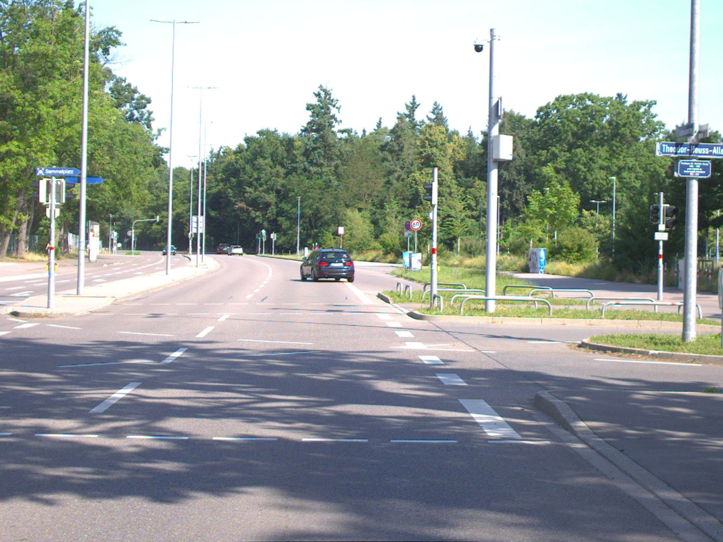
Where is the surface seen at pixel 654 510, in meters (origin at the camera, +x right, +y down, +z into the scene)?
(1.70, 1.39, 9.02)

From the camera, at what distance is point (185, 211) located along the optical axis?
74488mm

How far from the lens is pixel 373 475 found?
10216mm

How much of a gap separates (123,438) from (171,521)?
3600 millimetres

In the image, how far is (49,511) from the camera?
872 cm

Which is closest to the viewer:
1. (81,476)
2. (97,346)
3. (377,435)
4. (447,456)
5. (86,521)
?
(86,521)

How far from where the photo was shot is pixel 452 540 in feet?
26.3

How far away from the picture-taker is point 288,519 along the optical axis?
8593 mm

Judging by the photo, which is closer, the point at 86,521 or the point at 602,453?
the point at 86,521

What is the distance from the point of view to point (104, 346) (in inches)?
902

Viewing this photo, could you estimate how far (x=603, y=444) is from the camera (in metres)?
11.9

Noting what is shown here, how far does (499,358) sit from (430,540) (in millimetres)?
12976

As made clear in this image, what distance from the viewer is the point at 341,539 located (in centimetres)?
802

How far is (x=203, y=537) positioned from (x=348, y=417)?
5.71 m

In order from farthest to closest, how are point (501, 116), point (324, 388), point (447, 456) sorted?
point (501, 116), point (324, 388), point (447, 456)

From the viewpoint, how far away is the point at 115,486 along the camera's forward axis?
965 centimetres

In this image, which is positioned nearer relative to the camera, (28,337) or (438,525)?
(438,525)

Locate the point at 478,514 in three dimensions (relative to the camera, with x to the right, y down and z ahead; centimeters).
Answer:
(67, 138, 885)

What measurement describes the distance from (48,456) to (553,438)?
4.02 m

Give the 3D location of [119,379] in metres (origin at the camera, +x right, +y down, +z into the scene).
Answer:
(-2.70, 1.20, 17.24)

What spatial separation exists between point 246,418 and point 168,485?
3751 millimetres

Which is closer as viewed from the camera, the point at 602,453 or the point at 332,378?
the point at 602,453

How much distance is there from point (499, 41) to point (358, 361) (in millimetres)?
14551
